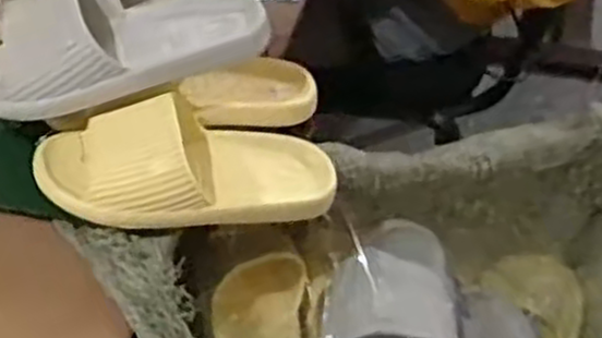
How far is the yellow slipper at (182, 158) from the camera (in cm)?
72.3
